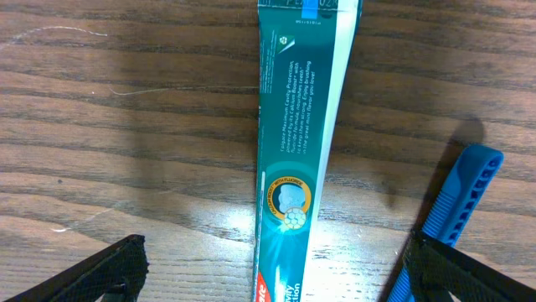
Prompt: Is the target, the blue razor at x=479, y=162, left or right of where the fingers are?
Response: right

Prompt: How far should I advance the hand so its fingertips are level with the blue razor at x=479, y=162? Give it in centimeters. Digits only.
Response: 1.0

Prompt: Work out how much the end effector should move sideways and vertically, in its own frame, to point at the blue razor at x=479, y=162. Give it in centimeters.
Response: 7.2 right; 2.9 up

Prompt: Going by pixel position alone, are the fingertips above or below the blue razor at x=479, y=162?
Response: below

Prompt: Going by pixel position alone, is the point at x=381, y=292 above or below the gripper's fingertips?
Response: below

